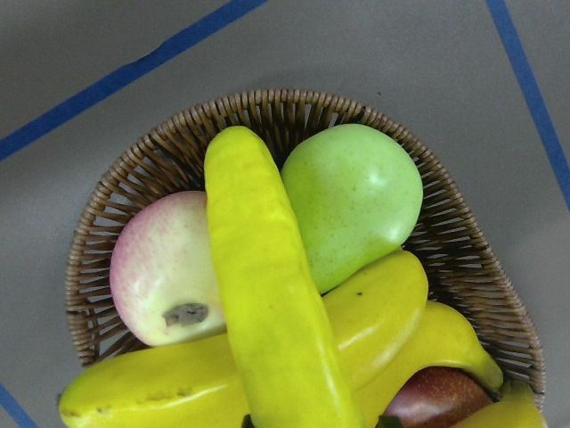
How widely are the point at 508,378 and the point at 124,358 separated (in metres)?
0.224

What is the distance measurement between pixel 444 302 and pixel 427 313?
56 millimetres

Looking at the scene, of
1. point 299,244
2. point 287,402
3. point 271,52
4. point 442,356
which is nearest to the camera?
point 287,402

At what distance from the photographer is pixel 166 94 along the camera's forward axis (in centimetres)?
24.1

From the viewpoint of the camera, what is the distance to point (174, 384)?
0.172m

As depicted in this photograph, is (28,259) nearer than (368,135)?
No

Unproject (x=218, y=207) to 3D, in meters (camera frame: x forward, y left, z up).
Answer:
(0.168, 0.027, 0.002)

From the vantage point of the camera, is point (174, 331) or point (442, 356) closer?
point (174, 331)

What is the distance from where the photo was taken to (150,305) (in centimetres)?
19.2

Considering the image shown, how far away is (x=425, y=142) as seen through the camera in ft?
0.841

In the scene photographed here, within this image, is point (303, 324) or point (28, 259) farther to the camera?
point (28, 259)

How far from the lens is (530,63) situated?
25.0 centimetres

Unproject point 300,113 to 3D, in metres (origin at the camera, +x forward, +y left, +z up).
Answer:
(0.217, -0.008, 0.052)

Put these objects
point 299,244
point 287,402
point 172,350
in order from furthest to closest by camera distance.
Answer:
point 172,350 > point 299,244 > point 287,402

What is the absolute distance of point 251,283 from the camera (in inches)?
5.75

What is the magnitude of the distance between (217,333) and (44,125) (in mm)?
161

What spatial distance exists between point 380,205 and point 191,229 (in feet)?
0.286

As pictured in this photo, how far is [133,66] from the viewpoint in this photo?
23.6 centimetres

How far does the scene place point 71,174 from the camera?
0.248 meters

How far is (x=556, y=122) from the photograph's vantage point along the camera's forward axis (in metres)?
0.258

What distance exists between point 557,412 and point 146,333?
0.307m

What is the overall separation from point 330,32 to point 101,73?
0.135 m

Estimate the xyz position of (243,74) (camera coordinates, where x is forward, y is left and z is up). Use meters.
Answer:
(0.241, 0.024, 0.081)
